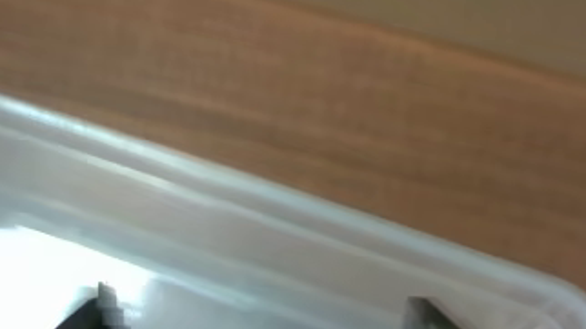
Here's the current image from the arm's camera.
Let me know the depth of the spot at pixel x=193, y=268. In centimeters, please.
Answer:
29
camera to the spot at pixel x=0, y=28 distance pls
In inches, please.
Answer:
14
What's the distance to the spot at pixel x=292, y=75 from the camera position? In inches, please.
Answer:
14
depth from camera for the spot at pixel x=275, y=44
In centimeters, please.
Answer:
37
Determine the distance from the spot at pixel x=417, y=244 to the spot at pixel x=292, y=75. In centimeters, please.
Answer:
18
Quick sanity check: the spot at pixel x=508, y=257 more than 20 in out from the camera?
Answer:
No
